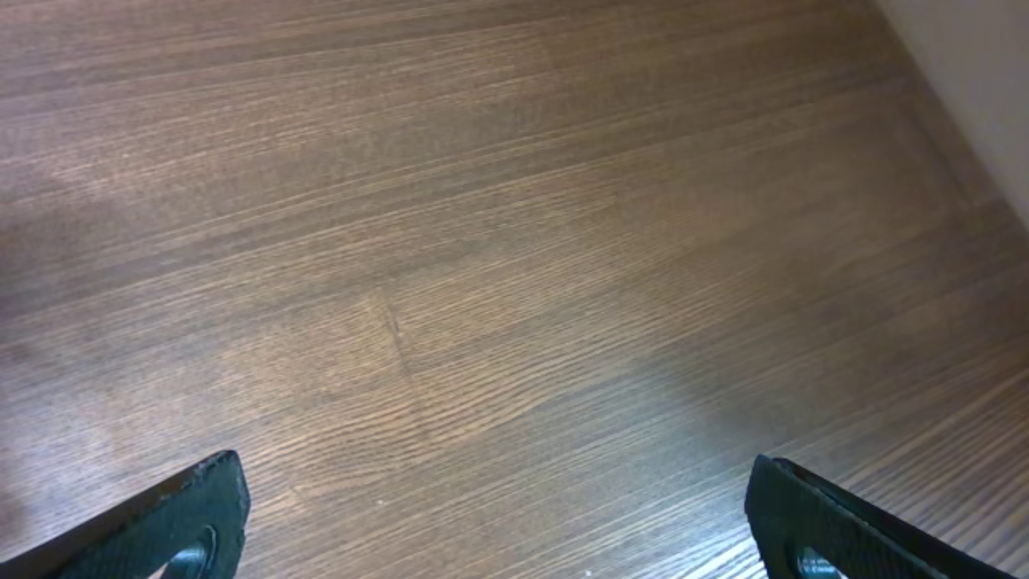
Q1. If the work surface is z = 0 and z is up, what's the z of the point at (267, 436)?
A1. 0 millimetres

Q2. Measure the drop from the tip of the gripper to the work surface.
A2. 209 millimetres

